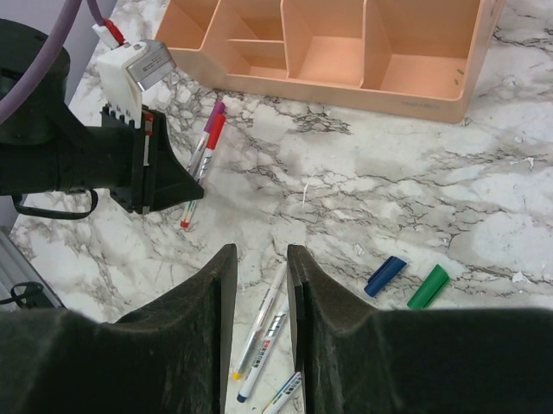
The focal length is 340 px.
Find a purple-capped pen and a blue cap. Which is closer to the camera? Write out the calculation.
Purple-capped pen: at (219, 107), depth ≈ 42.2 cm
Blue cap: at (392, 266), depth ≈ 28.4 cm
Depths: 28.4 < 42.2
Closer to the camera: blue cap
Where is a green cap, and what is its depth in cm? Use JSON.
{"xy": [436, 280], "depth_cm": 26.6}
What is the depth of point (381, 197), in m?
0.311
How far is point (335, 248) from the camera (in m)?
0.322
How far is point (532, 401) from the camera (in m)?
0.030
